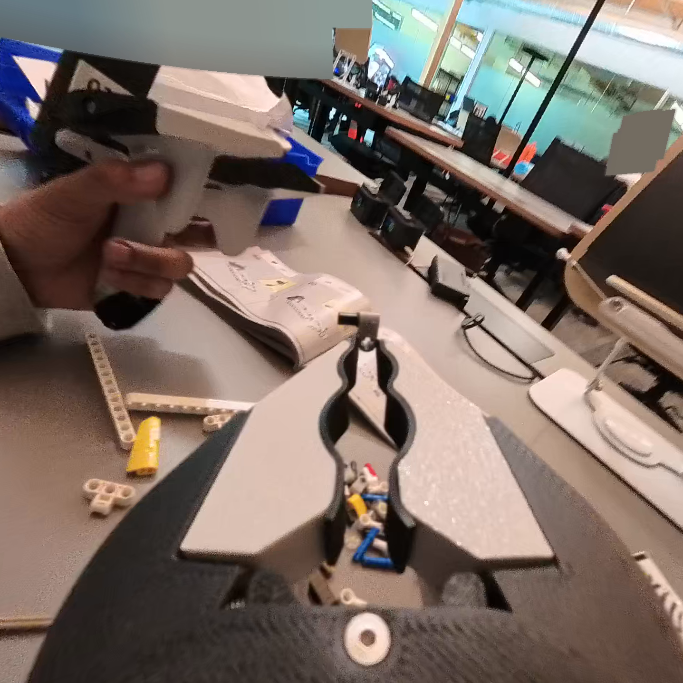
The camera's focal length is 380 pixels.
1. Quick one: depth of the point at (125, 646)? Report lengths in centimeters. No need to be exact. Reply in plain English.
About 5 cm from the camera.
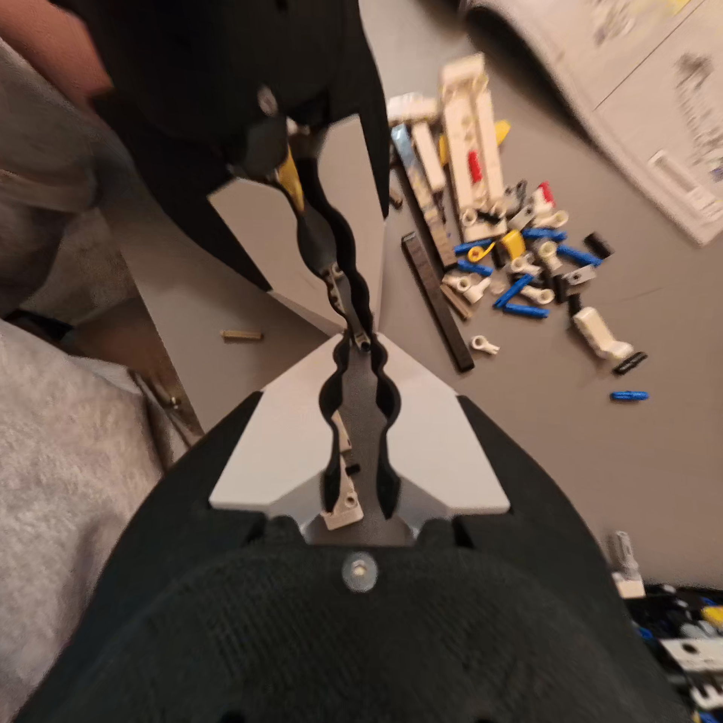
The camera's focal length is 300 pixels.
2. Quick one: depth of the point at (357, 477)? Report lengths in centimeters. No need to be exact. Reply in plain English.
About 19 cm from the camera.
